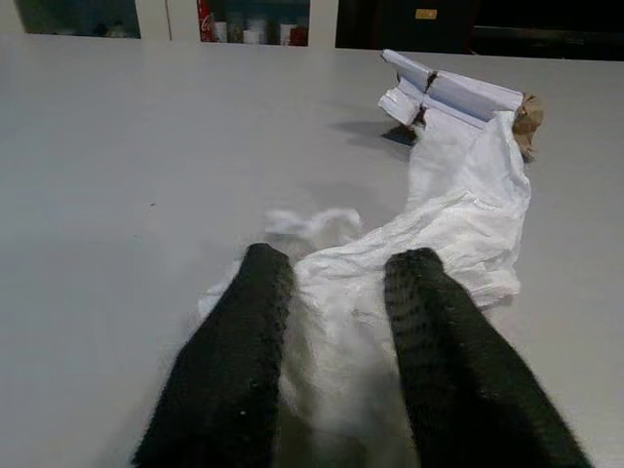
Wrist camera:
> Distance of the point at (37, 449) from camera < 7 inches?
yep
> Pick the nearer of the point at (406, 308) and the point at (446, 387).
the point at (446, 387)
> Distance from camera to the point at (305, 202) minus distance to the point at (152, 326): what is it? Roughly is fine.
~2 inches
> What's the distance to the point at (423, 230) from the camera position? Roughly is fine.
~5 inches
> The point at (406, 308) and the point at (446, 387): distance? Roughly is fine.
~1 inch
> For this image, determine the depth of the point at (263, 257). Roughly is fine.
~4 inches
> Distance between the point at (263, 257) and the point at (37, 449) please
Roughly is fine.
~2 inches
